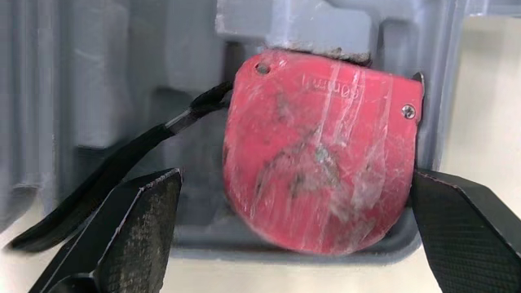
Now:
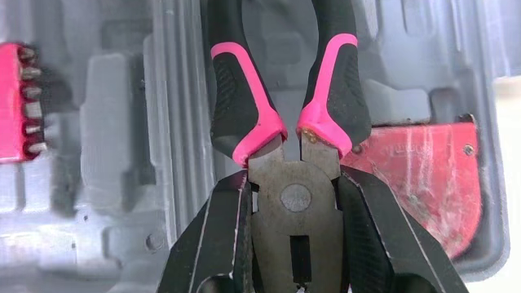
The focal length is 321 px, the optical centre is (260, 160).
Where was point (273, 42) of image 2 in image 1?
out of view
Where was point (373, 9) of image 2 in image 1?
out of view
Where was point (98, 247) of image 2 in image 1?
out of view
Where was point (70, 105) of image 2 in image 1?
out of view
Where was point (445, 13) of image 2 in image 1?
out of view
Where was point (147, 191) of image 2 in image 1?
out of view
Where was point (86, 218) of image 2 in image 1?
out of view
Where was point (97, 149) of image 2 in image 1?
out of view
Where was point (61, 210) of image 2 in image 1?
out of view
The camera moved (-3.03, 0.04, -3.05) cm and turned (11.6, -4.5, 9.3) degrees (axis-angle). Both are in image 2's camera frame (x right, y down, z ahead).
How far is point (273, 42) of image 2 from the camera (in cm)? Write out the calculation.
Same point in image 1: out of view, so can't triangulate
Depth ≈ 13.8 cm
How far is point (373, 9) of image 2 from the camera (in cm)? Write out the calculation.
Same point in image 1: out of view, so can't triangulate
Depth ≈ 14.1 cm
